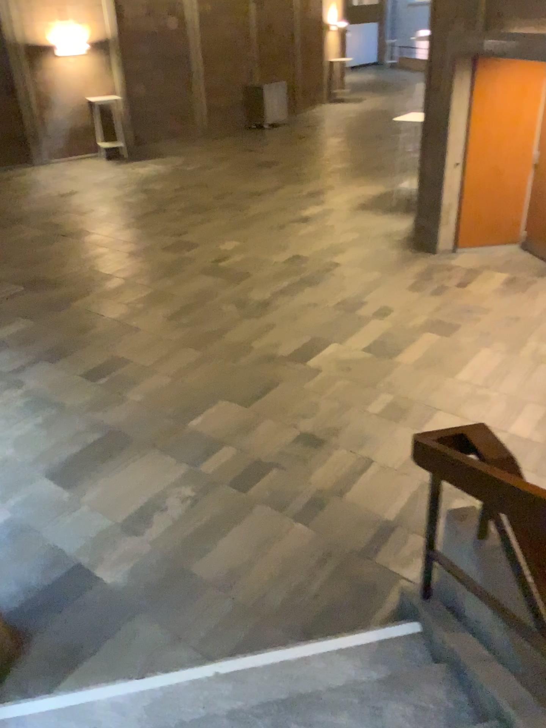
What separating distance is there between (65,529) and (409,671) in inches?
80.0

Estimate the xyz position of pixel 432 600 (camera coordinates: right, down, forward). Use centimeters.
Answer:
(70, 107, 263)

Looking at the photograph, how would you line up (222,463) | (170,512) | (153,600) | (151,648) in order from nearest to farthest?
(151,648) → (153,600) → (170,512) → (222,463)

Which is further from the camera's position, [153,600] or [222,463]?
[222,463]

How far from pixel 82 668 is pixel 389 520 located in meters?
1.71

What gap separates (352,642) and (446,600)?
444mm

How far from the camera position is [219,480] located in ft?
12.2

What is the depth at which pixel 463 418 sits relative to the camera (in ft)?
13.7

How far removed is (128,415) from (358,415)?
5.46 feet

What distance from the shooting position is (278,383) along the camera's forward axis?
4.65 metres

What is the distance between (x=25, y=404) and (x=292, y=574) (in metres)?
2.62

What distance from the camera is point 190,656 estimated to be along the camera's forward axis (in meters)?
2.66

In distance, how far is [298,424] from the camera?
4203 mm

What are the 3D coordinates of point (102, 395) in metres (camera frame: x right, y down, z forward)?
(-1.30, 0.30, 4.64)

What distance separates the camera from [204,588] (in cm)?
301

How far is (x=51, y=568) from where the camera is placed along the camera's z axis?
3.15m

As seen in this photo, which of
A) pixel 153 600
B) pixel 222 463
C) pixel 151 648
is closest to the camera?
pixel 151 648

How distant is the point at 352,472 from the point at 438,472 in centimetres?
163

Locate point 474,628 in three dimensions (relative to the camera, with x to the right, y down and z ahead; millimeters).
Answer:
(807, 1082, 2395)

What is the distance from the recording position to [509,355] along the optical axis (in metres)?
4.80

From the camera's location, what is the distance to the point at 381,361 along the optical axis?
485cm

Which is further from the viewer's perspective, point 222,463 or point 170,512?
point 222,463
